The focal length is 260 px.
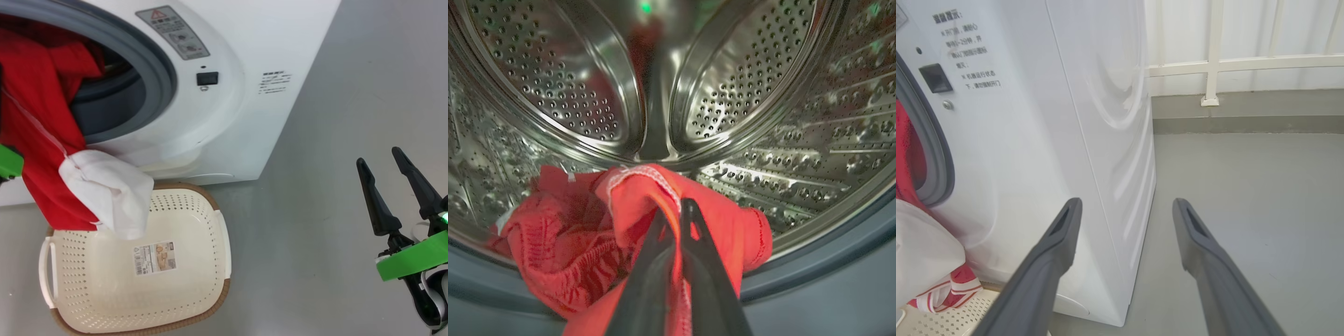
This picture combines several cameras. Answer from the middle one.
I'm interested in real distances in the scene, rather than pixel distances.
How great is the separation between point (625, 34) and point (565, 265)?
0.27 metres

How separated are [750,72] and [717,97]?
0.06 meters

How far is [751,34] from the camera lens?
1.109 feet

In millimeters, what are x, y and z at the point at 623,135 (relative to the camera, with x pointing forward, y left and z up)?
(426, 79, 53)

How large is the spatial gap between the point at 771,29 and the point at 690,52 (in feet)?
0.40

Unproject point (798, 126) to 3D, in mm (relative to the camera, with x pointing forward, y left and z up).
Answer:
(369, -184, 61)

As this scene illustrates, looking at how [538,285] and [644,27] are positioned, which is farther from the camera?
[644,27]

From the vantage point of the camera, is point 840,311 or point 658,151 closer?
point 840,311

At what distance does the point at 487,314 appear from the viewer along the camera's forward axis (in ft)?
0.46

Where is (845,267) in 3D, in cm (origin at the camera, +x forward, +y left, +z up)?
(16.8, -11.6, -6.7)

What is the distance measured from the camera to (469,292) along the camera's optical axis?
0.459ft

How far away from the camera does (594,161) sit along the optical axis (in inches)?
16.40

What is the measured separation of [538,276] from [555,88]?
0.981ft

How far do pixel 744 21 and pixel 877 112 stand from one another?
192 millimetres

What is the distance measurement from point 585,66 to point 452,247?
0.28 metres

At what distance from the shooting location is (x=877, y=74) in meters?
0.28

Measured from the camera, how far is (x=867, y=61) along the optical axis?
0.29 meters

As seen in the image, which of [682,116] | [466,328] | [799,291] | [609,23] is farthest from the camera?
[682,116]

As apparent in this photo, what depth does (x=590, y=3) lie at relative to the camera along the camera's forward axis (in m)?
0.29

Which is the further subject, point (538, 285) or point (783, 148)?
point (783, 148)

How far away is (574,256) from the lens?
0.569 ft

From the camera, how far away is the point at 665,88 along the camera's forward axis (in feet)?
1.18

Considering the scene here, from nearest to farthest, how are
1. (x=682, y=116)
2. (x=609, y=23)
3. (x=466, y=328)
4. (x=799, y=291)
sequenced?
(x=466, y=328) < (x=799, y=291) < (x=609, y=23) < (x=682, y=116)
